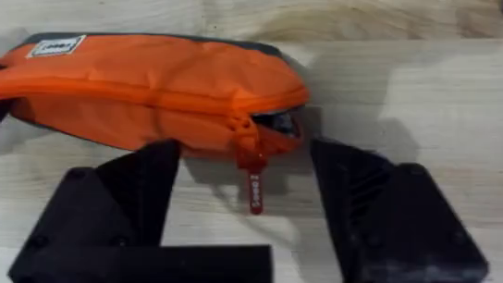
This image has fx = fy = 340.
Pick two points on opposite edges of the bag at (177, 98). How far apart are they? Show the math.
Real size ≈ 20.5 cm
Endpoints: (24, 43), (299, 142)
Size in the image = √((299 − 24)² + (142 − 43)²) = 292 px
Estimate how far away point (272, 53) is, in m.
0.24
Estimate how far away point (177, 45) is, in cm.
21.7
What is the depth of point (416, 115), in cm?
24.4
